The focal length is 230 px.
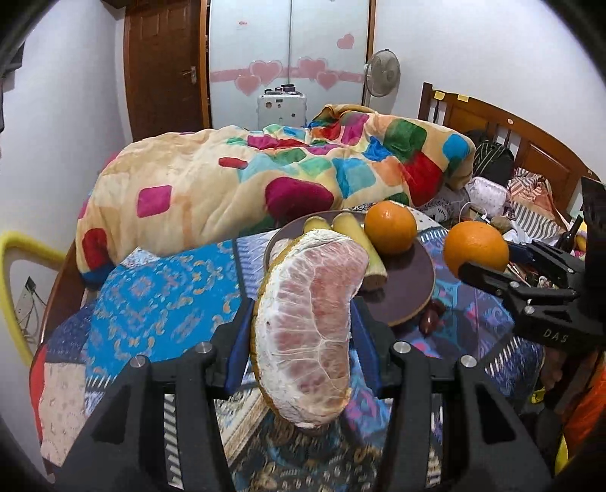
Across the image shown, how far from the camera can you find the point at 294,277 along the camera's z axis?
11.2 centimetres

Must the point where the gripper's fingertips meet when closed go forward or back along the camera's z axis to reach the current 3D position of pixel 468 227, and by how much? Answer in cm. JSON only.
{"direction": "forward", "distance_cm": 2.4}

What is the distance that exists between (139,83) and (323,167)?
8.250 feet

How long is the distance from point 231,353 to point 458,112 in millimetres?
1694

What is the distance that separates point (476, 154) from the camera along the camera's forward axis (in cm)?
88.4

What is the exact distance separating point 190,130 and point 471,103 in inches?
101.33

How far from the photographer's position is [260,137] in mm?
897

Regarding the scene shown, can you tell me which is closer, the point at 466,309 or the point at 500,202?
the point at 466,309

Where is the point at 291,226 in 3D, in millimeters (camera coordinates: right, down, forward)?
(-17, -23, 306)

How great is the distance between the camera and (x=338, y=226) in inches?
10.85

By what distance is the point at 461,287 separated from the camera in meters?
0.243

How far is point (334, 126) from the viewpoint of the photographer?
101.8 centimetres

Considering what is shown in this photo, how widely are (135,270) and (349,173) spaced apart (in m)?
0.539

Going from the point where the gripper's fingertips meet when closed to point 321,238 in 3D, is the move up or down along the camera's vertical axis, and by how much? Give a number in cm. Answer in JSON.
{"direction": "up", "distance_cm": 3.8}

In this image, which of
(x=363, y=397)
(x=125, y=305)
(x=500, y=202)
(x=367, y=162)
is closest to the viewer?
(x=363, y=397)

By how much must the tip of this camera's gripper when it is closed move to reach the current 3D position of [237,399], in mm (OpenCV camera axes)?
(-53, 90, 21)

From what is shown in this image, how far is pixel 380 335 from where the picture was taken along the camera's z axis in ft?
0.278

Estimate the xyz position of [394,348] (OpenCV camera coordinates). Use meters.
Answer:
(0.033, 0.038, 0.074)

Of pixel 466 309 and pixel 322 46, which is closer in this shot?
pixel 466 309

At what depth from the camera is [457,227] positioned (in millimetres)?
163

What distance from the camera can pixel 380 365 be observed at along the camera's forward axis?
70 mm

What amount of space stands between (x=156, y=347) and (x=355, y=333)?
19.5cm

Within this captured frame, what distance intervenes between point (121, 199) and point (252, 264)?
45.9cm

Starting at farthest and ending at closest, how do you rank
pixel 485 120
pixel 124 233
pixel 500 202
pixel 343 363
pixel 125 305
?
pixel 485 120
pixel 500 202
pixel 124 233
pixel 125 305
pixel 343 363

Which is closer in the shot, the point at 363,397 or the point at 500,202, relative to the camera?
the point at 363,397

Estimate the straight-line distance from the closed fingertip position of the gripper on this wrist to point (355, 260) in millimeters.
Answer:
39

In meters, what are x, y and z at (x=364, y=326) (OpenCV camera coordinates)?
(0.025, 0.035, 0.091)
